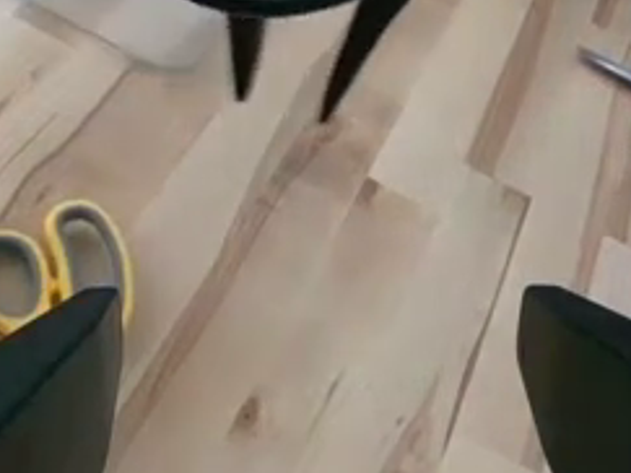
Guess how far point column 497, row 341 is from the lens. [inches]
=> 16.7
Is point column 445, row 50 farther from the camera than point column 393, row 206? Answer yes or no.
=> Yes
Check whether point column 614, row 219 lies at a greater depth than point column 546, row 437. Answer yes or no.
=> Yes
